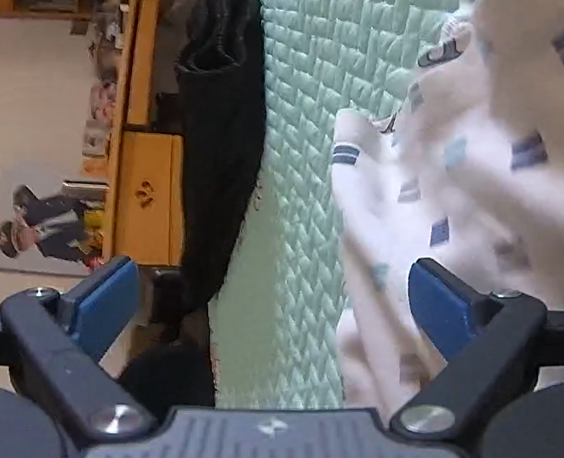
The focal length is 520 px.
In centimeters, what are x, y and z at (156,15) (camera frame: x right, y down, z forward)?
(-44.9, -74.6, 172.6)

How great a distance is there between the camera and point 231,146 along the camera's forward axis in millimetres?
523

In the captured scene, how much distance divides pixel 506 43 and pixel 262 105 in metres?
0.38

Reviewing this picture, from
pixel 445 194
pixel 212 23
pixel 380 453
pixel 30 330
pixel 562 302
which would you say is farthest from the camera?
pixel 212 23

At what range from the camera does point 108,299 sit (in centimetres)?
11.0

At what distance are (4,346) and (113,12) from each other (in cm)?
220.2

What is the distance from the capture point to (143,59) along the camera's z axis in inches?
65.14

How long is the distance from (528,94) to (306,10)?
0.31 meters

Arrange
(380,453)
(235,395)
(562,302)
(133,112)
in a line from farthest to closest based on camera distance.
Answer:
(133,112), (235,395), (562,302), (380,453)

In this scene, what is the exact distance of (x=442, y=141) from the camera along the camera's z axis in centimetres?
18.9

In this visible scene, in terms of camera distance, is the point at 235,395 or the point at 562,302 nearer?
the point at 562,302

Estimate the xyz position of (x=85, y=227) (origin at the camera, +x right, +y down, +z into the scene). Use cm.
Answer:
(-72.0, 1.1, 185.1)

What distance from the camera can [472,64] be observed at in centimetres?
17.4

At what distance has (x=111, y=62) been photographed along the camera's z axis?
207.4 centimetres

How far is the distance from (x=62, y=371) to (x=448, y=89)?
16.8 cm

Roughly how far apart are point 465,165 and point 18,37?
2.57 meters

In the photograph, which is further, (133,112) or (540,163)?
(133,112)

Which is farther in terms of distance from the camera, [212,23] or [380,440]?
[212,23]

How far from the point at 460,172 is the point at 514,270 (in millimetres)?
46

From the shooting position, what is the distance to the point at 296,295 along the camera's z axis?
1.409 ft

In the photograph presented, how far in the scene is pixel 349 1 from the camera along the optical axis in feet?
1.06

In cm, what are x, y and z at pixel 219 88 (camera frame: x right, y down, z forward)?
(-6.0, -13.5, 49.2)

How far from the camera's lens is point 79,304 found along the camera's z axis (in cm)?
9.9
